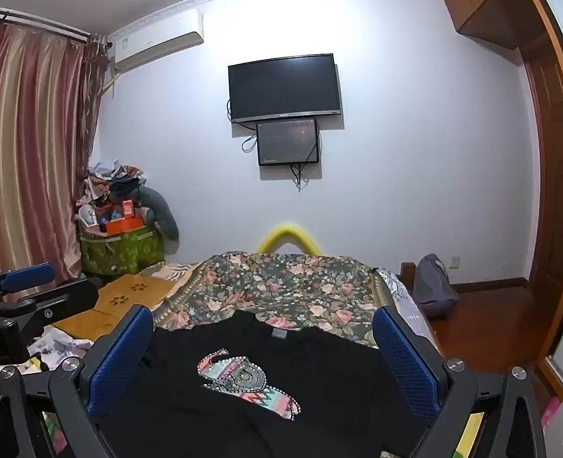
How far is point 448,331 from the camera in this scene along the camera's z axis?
1.275 meters

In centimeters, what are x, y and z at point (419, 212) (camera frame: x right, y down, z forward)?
(96.1, -11.8, 165.6)

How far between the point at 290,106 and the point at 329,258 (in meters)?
1.052

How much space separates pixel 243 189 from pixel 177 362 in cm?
148.8

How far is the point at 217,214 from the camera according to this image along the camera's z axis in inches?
73.70

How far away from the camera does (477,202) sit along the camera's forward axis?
1.562 meters

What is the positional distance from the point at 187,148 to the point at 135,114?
2.053ft

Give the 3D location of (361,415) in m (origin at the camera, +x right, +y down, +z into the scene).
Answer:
(0.132, 0.287, 0.321)

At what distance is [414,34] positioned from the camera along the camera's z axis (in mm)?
1362

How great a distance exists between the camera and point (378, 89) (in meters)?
1.519

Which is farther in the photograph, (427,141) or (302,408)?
(427,141)

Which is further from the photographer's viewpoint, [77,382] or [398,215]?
[398,215]

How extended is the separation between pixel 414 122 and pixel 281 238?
124.2 cm

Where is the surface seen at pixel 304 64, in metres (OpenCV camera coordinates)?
(0.169, -1.083, 1.491)

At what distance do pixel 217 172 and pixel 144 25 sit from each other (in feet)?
5.164

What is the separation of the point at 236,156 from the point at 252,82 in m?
0.533

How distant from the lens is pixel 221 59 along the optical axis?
1619 millimetres

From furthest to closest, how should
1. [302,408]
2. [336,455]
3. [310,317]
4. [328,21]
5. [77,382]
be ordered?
[328,21] > [310,317] > [302,408] > [336,455] > [77,382]

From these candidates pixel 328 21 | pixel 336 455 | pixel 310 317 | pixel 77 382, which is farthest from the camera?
pixel 328 21

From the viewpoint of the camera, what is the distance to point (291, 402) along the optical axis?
35.0 centimetres

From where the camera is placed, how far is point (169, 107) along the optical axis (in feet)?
5.759

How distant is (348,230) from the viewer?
175.7cm

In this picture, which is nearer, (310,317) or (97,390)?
(97,390)
